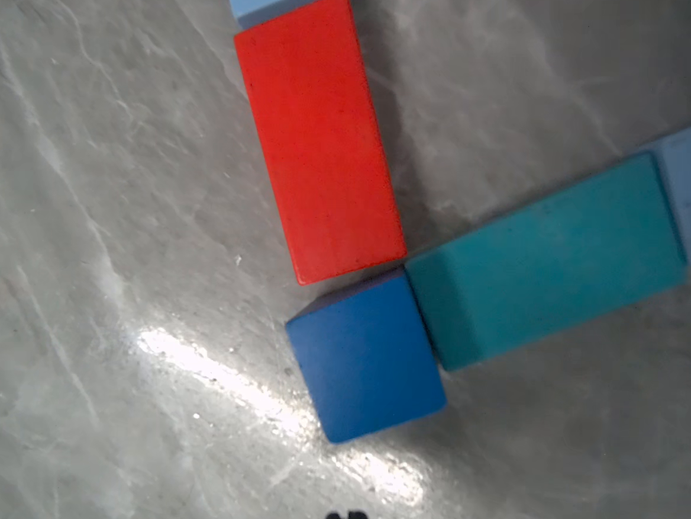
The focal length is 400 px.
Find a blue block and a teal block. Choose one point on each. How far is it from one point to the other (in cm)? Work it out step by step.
Blue block: pixel (358, 336), depth ≈ 8.9 cm
Teal block: pixel (587, 250), depth ≈ 9.5 cm
Difference in the image plane ≈ 5.8 cm
Depth difference = 9.5 − 8.9 = 0.6 cm
Straight-line distance = √(difference in the image plane² + depth difference²) = √(5.8² + 0.6²) = 5.8 cm
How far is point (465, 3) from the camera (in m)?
0.102
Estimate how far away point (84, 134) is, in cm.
12.3
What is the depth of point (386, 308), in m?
0.088
